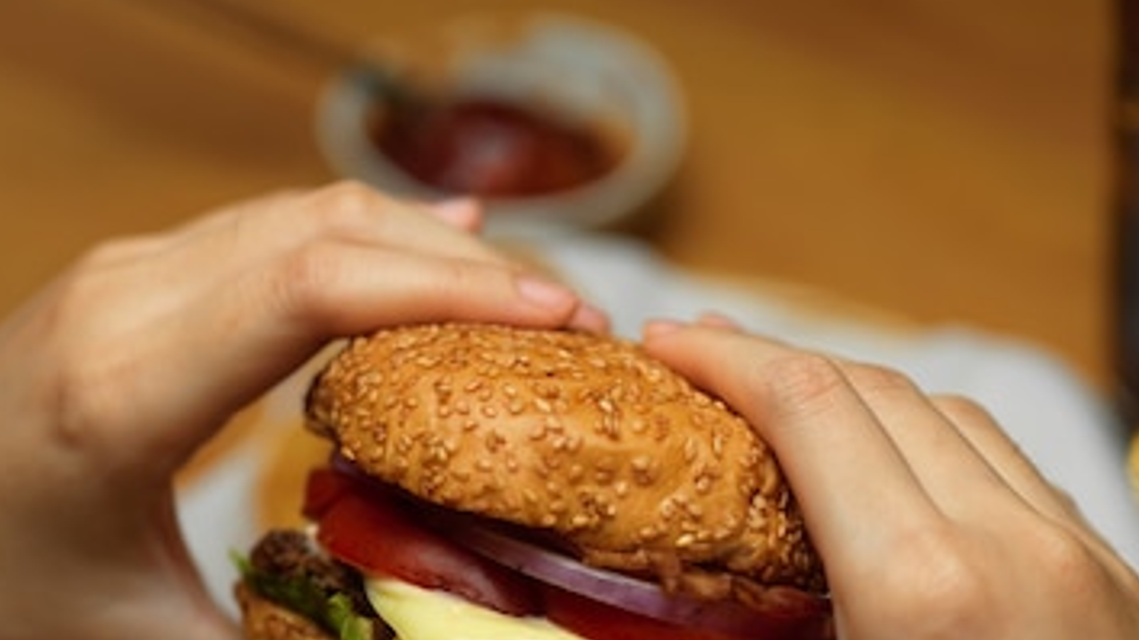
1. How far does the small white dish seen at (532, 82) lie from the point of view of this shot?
0.906 m
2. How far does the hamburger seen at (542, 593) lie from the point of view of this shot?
0.576 m
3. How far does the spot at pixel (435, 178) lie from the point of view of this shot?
0.865 m
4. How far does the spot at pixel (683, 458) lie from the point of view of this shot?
0.570 m
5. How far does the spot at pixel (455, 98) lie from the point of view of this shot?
0.891 m
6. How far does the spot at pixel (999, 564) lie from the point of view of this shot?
0.537 m
